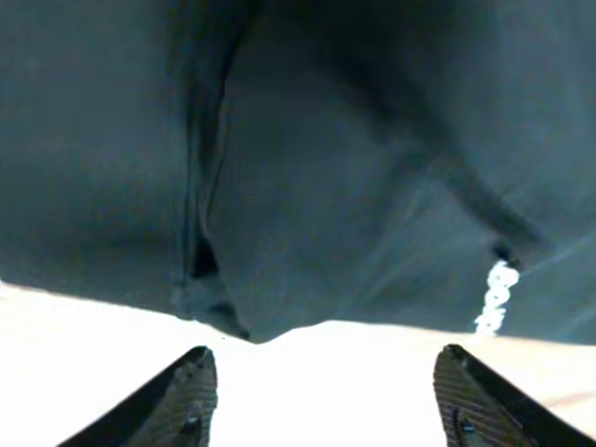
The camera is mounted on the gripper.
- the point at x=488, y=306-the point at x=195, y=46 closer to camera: point at x=195, y=46
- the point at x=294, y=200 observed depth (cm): 15.4
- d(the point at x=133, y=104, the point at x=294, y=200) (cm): 6.6
